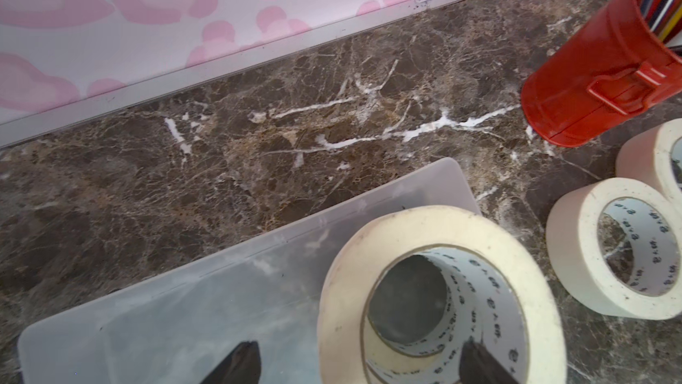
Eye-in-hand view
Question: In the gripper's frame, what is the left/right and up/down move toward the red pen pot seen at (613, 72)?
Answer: 19.7 cm to the right; 7.5 cm up.

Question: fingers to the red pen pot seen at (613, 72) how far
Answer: 27.0 cm.

